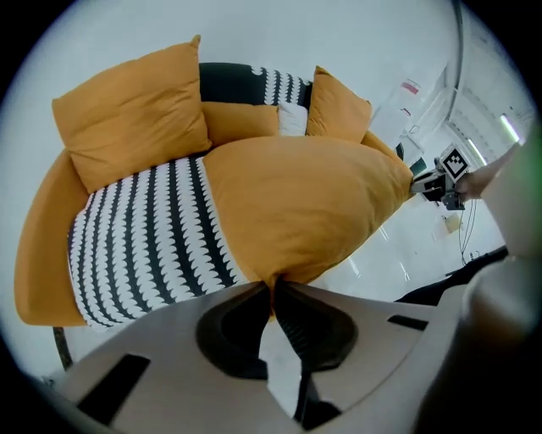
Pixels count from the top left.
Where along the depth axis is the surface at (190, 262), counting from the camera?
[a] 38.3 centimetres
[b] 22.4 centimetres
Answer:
[b]
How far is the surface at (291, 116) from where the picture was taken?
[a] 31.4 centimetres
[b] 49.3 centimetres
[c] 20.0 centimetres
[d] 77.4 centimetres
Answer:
[b]
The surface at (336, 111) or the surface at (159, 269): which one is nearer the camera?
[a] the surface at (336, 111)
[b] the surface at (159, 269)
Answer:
[b]
